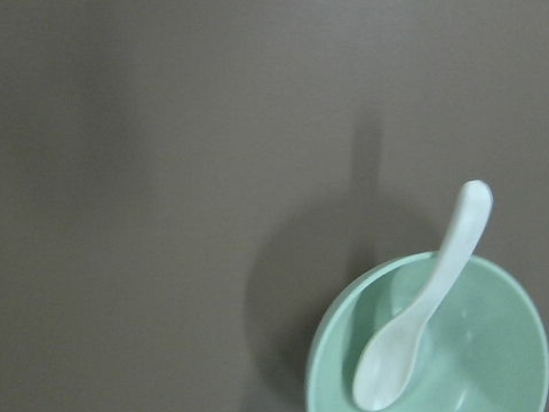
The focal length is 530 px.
Pixel (469, 168) is how far from the camera, in centimetres?
33.6
What's the range from the camera to pixel (389, 277), in centimetres?
31.0
From where this photo was taken, how far away is pixel (359, 156), in centimetres?
32.1
For this image, is pixel (534, 8) less than 20 centimetres away from the camera? True or false?
false
Pixel (160, 267) is how far from the camera, in centimetres?
29.9
depth from camera for pixel (219, 309)
Use centimetres.
30.6
how far away is pixel (219, 309) from pixel (351, 246)
Use centimetres.
8.7
Measure pixel (534, 8) to pixel (389, 277), straight line. Use centimetres.
20.1
